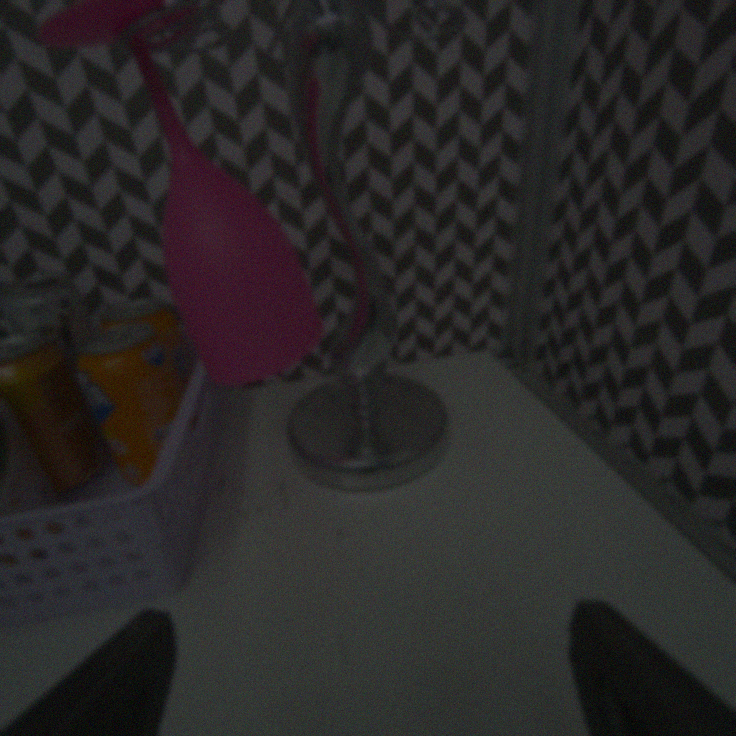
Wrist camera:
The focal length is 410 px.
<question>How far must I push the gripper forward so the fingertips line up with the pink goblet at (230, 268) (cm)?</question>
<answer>16.2 cm</answer>
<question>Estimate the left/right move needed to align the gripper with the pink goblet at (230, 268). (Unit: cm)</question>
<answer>left by 6.5 cm</answer>
